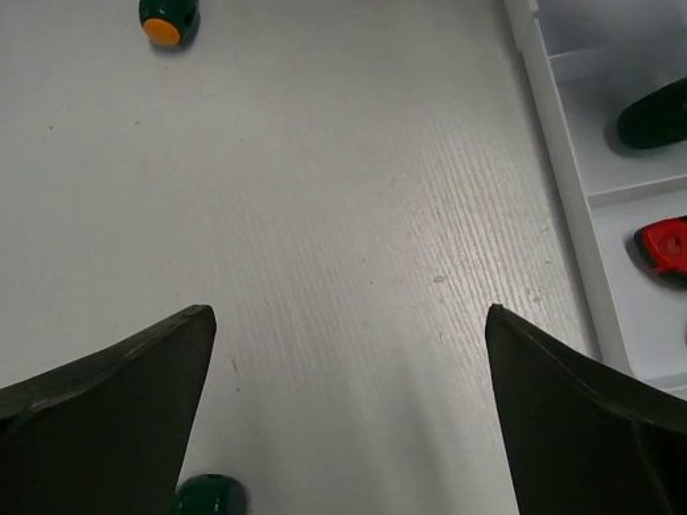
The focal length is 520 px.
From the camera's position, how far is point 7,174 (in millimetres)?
352

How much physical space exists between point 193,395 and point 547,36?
29.6 cm

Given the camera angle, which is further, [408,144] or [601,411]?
[408,144]

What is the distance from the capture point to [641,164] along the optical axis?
0.951 ft

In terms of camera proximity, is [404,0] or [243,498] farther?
[404,0]

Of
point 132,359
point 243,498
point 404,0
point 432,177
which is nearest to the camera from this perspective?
point 132,359

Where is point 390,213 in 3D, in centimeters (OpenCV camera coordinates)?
(2.8, -2.6, 30.9)

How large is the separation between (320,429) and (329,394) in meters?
0.02

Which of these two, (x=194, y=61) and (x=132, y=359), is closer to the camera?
(x=132, y=359)

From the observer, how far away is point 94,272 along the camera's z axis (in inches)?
12.97

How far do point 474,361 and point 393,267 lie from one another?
0.07 meters

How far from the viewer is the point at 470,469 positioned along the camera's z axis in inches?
10.86

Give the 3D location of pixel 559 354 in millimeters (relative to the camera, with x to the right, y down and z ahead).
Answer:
(44, 20, 103)

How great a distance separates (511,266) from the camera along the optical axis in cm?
29.3

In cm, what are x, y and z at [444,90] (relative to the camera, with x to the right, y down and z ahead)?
(6.3, -10.4, 31.9)

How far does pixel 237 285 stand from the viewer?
314mm

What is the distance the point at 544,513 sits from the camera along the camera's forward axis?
0.326 feet

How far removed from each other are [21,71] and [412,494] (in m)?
0.38

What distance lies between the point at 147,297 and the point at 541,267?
23.5 centimetres

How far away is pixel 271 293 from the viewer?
0.31 metres

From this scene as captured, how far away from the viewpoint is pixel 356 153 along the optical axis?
1.047 feet

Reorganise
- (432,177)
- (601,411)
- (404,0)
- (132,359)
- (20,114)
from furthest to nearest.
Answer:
(20,114) → (404,0) → (432,177) → (132,359) → (601,411)

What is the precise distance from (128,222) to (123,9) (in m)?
0.15
